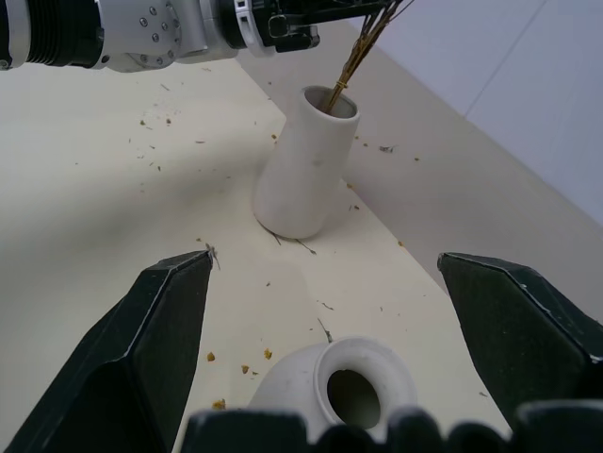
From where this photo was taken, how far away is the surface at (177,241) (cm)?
Close to 34.0cm.
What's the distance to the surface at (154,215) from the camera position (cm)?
Depth: 35.1cm.
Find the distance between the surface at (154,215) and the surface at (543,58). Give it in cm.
I get 64.3cm.
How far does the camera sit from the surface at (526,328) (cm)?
Roughly 7.0cm.
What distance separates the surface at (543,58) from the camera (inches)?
Roughly 23.8in.
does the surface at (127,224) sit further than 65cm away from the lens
no
